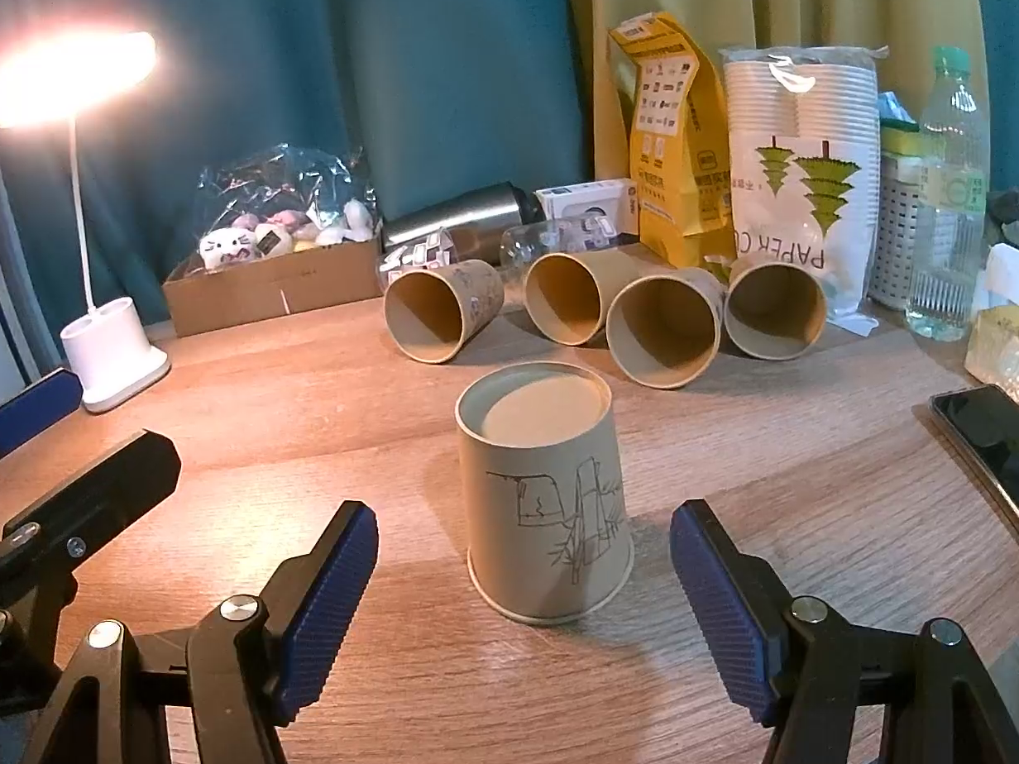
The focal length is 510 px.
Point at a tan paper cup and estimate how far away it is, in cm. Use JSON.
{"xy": [544, 492], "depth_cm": 15.6}
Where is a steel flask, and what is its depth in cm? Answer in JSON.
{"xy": [461, 219], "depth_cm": 51.0}
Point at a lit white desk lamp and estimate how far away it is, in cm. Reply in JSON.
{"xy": [114, 351], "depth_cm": 37.2}
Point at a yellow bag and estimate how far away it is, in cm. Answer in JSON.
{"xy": [668, 145], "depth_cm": 44.0}
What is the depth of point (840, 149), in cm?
30.3
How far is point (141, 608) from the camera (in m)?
0.18
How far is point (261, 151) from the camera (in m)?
0.49
